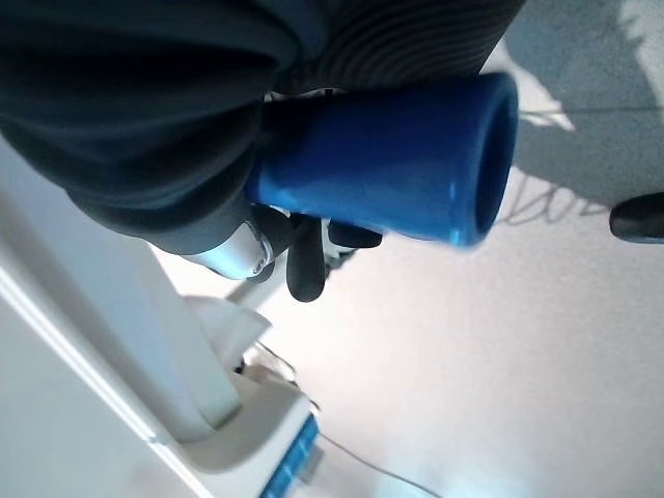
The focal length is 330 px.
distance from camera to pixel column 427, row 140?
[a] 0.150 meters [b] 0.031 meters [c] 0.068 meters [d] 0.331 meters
c

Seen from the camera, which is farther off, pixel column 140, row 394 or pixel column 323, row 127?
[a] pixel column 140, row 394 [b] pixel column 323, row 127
a

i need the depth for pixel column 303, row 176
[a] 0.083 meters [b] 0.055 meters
a

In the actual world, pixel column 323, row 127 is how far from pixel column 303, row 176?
0.013 meters

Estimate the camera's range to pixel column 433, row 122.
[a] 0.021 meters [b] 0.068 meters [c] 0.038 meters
b

